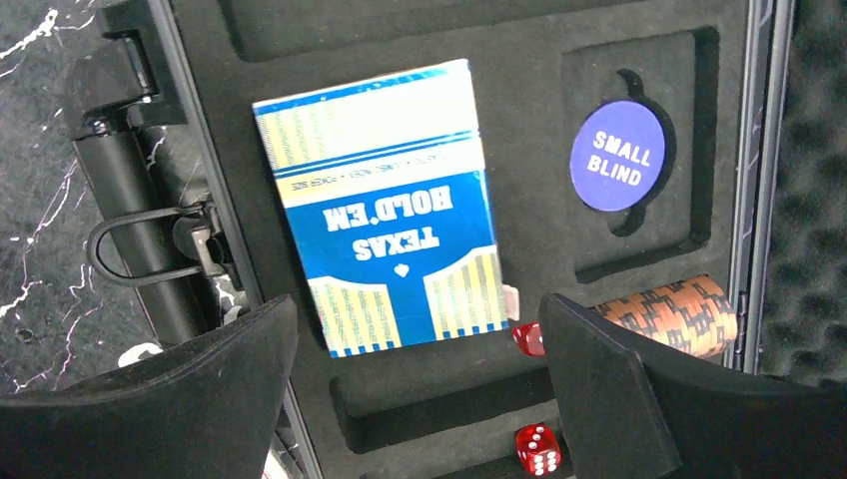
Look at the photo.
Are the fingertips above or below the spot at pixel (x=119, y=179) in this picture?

below

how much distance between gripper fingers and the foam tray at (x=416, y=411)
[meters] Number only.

0.079

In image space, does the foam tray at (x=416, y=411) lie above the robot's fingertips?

no

